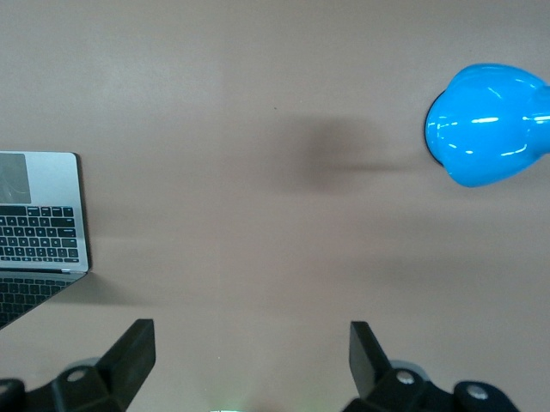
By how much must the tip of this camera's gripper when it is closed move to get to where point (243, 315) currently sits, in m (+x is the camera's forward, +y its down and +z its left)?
(0.442, 0.138, 0.050)

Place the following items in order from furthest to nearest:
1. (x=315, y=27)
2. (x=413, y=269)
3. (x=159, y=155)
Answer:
1. (x=413, y=269)
2. (x=159, y=155)
3. (x=315, y=27)

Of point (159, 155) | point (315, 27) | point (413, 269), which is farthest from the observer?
point (413, 269)

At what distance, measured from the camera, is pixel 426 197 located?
0.55 metres

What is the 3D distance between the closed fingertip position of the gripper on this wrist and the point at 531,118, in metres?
0.29

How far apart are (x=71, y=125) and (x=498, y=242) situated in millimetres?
743

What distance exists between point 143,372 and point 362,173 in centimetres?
47.1

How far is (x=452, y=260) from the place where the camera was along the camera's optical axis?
577 mm

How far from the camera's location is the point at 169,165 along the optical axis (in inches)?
21.65

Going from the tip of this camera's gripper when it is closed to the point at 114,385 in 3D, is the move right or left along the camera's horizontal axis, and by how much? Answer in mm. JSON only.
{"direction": "left", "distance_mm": 45}

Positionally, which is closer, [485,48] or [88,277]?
[485,48]

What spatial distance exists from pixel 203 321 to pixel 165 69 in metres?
0.44

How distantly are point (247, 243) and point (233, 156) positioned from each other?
15.0 cm

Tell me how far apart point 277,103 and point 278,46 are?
84mm

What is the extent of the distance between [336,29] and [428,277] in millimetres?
440

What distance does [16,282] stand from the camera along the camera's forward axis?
0.55 meters

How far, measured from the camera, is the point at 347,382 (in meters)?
0.63

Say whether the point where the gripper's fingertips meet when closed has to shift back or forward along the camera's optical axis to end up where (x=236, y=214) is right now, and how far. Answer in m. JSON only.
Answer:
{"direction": "forward", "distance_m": 0.402}

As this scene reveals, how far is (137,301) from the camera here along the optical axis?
0.60 meters

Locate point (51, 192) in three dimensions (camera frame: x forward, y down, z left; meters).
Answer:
(0.555, -0.025, 0.379)

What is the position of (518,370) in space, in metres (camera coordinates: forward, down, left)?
(0.621, 0.308, -0.455)

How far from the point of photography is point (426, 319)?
602 millimetres

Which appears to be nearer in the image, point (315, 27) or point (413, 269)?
point (315, 27)

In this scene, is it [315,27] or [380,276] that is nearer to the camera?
[315,27]

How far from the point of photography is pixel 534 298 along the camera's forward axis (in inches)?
23.21

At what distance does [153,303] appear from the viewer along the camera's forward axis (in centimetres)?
60.4

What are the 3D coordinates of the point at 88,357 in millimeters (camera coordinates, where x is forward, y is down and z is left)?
(632, 289, 363)
